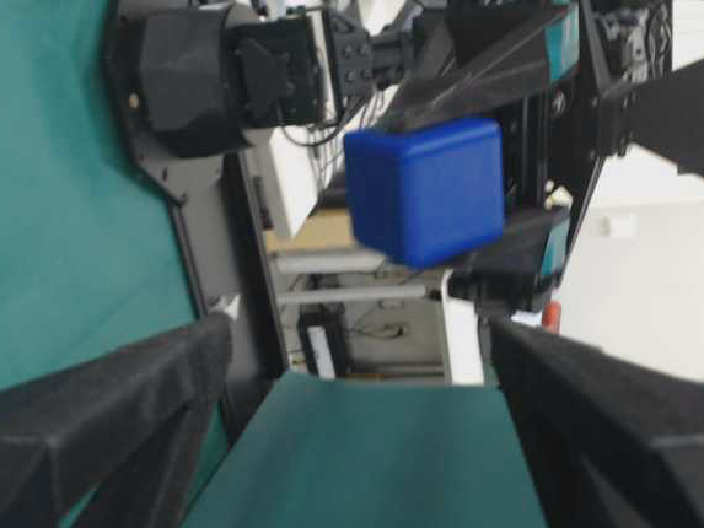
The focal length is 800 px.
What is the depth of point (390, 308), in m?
2.248
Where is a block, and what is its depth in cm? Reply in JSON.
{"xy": [424, 187], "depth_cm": 25.5}
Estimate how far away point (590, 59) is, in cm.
33.5
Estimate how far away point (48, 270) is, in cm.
54.9
